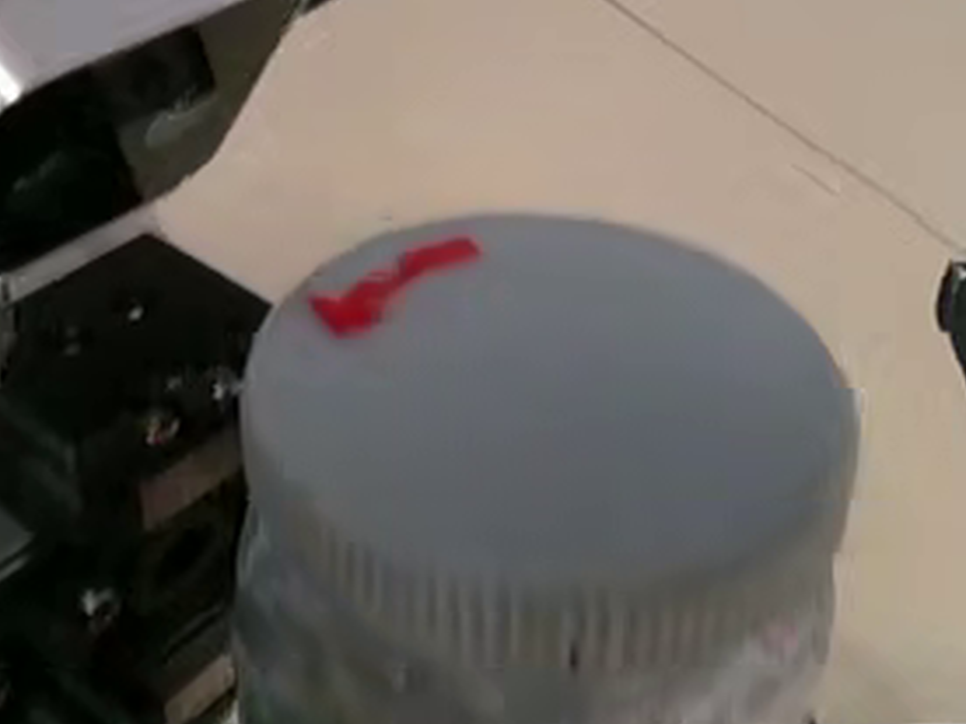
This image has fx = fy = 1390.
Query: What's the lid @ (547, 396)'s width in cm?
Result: 4
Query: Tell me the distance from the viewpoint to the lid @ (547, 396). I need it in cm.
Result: 10
